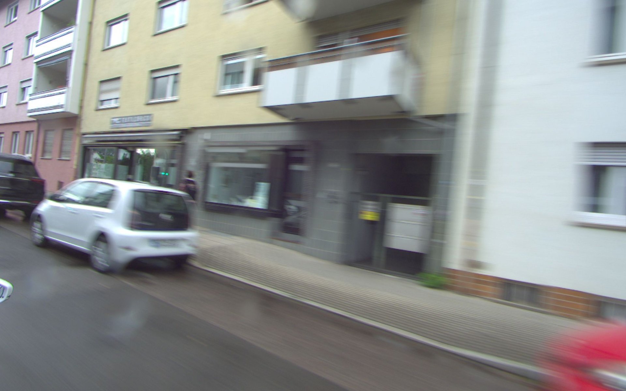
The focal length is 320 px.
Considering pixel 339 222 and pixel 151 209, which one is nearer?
pixel 151 209

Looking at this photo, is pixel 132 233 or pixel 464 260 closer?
pixel 132 233

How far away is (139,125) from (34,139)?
10639mm

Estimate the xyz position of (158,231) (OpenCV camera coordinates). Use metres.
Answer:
(-2.62, 0.44, 5.40)

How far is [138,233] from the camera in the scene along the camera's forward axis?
5176 mm

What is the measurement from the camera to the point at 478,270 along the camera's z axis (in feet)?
21.0

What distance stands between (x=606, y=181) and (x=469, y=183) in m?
2.27

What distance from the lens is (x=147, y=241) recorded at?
530 cm

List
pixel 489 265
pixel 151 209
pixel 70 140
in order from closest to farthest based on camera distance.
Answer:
pixel 151 209 < pixel 489 265 < pixel 70 140

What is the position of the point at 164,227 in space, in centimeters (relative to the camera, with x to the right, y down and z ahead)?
(-260, 39, 556)

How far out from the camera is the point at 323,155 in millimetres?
8457

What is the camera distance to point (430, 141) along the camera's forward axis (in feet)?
23.4

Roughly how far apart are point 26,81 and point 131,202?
21.8 meters

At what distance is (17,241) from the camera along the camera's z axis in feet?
21.6

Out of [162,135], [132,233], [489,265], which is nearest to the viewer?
[132,233]

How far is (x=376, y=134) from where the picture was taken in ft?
25.6

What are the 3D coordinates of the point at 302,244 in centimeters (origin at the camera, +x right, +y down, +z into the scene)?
(-32, 105, 862)

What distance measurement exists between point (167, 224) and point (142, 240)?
1.58ft

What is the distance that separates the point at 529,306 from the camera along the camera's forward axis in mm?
9914

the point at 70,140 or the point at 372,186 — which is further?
the point at 70,140

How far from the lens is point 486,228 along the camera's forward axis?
6.36m

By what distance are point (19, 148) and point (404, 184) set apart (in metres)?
22.9

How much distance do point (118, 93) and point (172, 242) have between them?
11.7m
